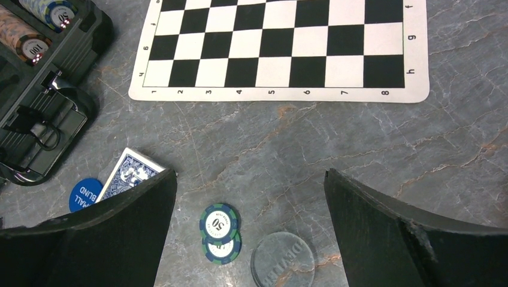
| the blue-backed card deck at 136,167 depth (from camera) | 0.278 m |
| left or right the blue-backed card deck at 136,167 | left |
